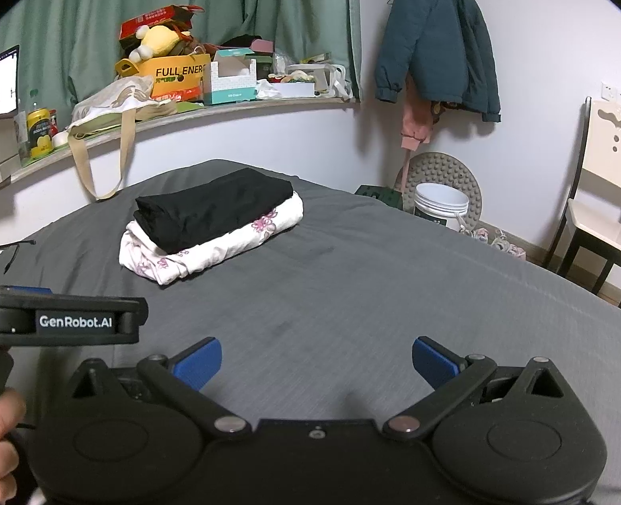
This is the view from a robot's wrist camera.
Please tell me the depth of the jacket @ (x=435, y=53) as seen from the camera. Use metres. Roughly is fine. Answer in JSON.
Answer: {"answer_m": 0.84}
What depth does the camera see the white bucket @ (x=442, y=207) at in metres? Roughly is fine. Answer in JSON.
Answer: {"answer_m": 1.09}
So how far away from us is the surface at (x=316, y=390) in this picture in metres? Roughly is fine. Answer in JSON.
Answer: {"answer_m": 0.22}
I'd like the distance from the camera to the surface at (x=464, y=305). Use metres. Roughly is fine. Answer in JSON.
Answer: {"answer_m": 0.30}
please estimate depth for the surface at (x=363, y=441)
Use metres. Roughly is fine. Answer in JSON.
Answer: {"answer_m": 0.05}
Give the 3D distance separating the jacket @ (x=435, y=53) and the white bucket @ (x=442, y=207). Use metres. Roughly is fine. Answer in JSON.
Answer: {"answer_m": 0.61}
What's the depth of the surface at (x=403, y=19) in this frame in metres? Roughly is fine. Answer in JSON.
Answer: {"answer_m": 0.78}
